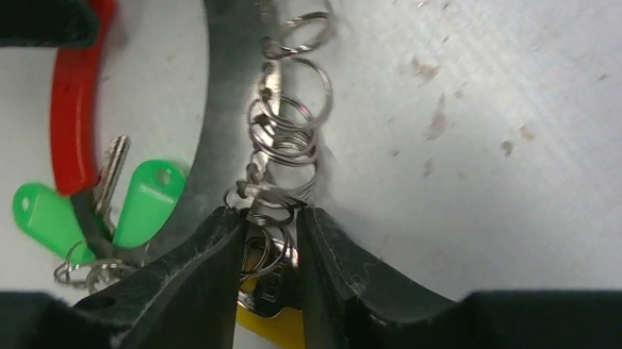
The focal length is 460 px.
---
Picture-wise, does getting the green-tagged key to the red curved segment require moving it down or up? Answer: up
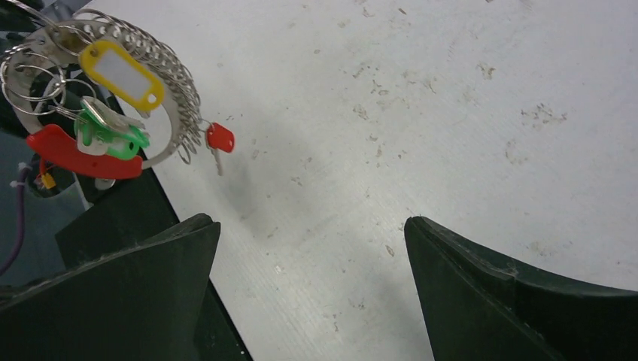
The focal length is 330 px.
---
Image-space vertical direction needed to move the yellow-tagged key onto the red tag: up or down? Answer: down
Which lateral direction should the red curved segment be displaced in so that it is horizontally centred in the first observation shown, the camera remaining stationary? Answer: right
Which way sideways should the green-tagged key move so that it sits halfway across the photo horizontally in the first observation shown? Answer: right
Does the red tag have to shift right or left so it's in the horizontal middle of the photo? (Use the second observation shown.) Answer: right
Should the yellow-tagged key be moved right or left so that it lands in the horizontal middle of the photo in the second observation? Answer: right
